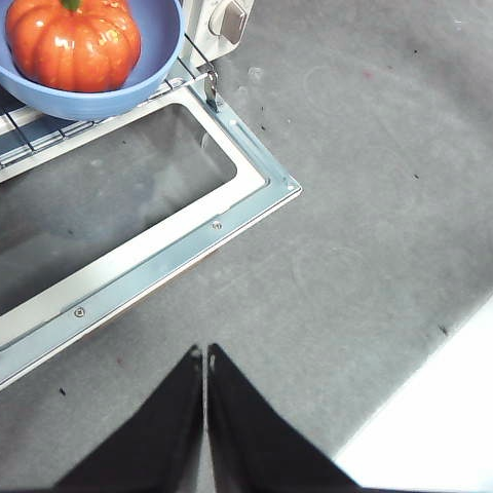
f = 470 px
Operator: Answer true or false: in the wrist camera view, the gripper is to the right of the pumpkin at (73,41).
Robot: true
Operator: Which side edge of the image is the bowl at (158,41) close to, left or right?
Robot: left
